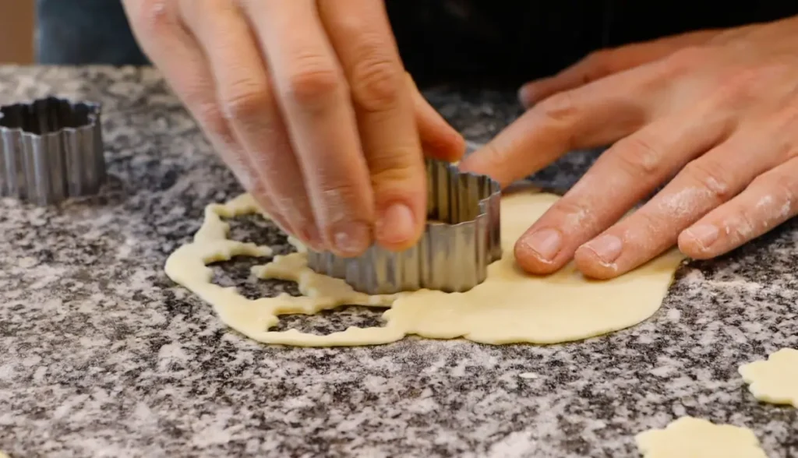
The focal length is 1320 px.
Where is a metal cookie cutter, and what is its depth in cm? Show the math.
Position in the image: (439, 242)
Edges: (351, 286), (499, 199)
Apparent size = √((499 − 351)² + (286 − 199)²) = 172 px
Real size ≈ 6.2 cm
Distance = focal length × real size ÷ apparent size = 1320 × 6.2 ÷ 172 = 47.6 cm
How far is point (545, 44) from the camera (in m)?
0.673
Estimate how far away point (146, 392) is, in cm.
42.2
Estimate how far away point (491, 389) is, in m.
0.422
